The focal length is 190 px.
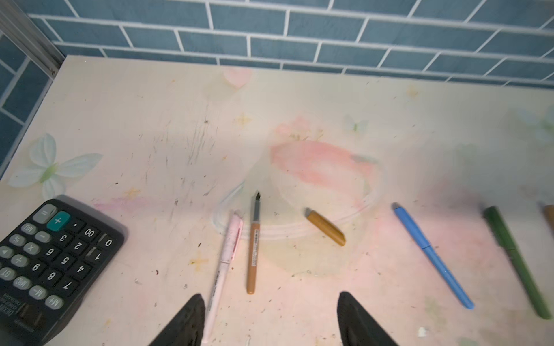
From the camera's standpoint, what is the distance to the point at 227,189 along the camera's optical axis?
0.28m

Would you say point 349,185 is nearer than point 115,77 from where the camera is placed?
Yes

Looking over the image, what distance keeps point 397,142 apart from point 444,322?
24.7 cm

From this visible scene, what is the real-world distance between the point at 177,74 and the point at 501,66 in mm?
608

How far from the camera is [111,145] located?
301 millimetres

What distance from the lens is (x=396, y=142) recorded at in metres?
0.33

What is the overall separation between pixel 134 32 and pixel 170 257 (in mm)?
360

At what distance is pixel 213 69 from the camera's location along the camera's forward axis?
36.6 centimetres

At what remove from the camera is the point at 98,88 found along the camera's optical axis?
33.7 cm

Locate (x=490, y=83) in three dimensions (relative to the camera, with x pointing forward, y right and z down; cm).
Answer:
(39.8, 45.3, -20.3)

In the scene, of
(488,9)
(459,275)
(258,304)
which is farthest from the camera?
(488,9)

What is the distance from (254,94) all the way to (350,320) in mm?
349

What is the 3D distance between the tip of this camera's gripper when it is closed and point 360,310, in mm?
41

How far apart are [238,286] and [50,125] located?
0.38 meters

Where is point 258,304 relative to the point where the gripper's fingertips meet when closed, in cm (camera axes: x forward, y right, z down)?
(14.2, -1.2, 8.0)

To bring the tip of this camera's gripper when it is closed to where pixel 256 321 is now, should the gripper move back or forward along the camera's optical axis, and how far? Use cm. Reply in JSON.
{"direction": "forward", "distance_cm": 13.7}

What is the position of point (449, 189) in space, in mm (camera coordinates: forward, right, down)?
(305, 284, -1)

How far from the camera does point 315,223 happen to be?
0.27 meters

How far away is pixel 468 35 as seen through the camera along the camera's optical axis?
322 millimetres

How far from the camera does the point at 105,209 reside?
0.27 metres

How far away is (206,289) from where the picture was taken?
0.783ft

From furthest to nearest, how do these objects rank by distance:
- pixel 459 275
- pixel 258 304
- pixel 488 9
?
pixel 488 9
pixel 459 275
pixel 258 304

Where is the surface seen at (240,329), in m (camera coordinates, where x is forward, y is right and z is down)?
(0.227, -0.034, 0.153)

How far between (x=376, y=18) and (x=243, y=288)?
0.42 metres

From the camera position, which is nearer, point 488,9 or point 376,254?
point 376,254

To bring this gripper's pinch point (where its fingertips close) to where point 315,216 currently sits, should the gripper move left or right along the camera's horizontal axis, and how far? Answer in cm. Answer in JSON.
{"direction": "right", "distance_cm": 6.4}

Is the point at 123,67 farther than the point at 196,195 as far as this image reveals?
Yes
